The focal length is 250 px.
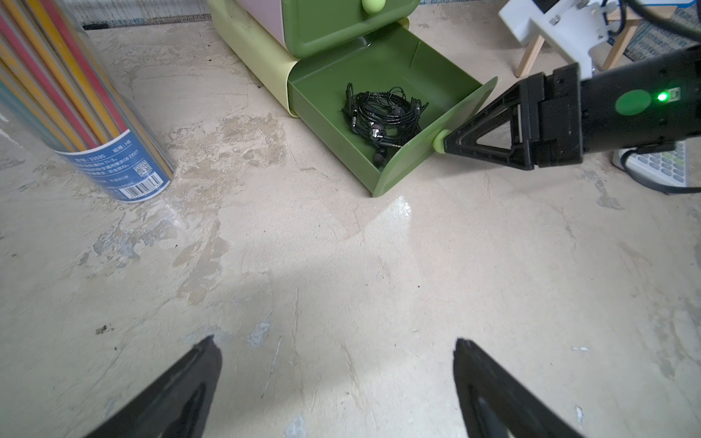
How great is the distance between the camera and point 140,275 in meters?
0.212

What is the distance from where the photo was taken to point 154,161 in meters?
0.230

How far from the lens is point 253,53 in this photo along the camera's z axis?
0.944ft

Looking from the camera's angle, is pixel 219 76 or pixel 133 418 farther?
pixel 219 76

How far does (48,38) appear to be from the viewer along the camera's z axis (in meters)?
0.140

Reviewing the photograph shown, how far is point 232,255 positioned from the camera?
22.7cm

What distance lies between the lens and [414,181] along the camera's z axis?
28.6 centimetres

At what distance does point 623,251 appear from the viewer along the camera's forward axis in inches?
10.56

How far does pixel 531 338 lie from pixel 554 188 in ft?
0.599

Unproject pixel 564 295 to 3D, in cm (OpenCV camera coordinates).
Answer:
(22.0, 7.6, 23.8)

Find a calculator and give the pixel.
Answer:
[659,164]

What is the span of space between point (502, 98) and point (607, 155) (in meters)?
0.269

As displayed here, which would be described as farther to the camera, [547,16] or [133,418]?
[547,16]

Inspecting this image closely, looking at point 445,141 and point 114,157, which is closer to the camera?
point 114,157

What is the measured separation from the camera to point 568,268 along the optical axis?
0.252m

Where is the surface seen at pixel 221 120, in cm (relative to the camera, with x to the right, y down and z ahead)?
(-14.4, -10.6, 30.1)

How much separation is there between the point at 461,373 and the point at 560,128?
0.615 feet

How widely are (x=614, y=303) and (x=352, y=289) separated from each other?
0.258m
